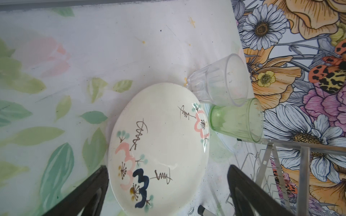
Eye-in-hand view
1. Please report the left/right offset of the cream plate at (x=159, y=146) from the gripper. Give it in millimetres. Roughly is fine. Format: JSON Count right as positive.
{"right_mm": -14}
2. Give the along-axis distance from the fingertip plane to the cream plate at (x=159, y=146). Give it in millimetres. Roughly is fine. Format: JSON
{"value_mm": 95}
